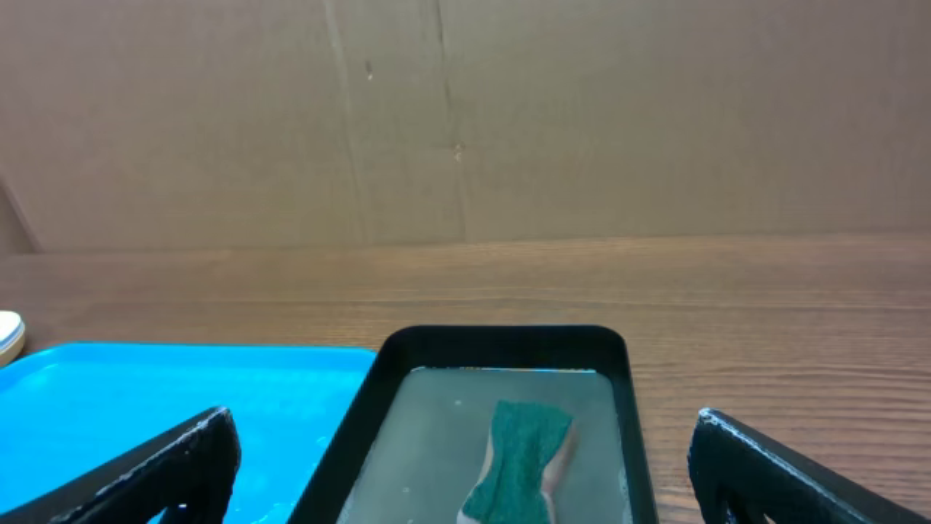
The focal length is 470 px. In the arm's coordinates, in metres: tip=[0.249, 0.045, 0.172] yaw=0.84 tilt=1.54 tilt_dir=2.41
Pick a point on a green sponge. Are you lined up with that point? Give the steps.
Green sponge: pixel (531, 438)
Going straight down, the gripper lands: below the image
Offset right in the image ≈ 0.023 m
Offset up in the image ≈ 0.145 m
Image right, in the arm's axes = (cos(yaw), sin(yaw)) = (cos(0.84), sin(0.84)) = (0.667, 0.745)
Image up, in the arm's axes = (-sin(yaw), cos(yaw)) = (-0.745, 0.667)
Move = offset right × image right + offset up × image up = 0.023 × (0.667, 0.745) + 0.145 × (-0.745, 0.667) = (-0.093, 0.114) m
Goal = tip + move = (0.249, 0.045) + (-0.093, 0.114) = (0.156, 0.159) m
Length of the move = √((-0.093)² + 0.114²) = 0.147 m
Lined up (within 0.02 m)? 0.147 ≥ 0.02, so no
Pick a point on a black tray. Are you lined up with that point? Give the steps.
Black tray: pixel (425, 347)
Going straight down, the gripper lands: below the image
Offset right in the image ≈ -0.052 m
Offset up in the image ≈ 0.258 m
Image right, in the arm's axes = (cos(yaw), sin(yaw)) = (cos(0.84), sin(0.84)) = (0.667, 0.745)
Image up, in the arm's axes = (-sin(yaw), cos(yaw)) = (-0.745, 0.667)
Move = offset right × image right + offset up × image up = -0.052 × (0.667, 0.745) + 0.258 × (-0.745, 0.667) = (-0.227, 0.133) m
Goal = tip + move = (0.249, 0.045) + (-0.227, 0.133) = (0.022, 0.178) m
Length of the move = √((-0.227)² + 0.133²) = 0.263 m
Lined up (within 0.02 m)? 0.263 ≥ 0.02, so no
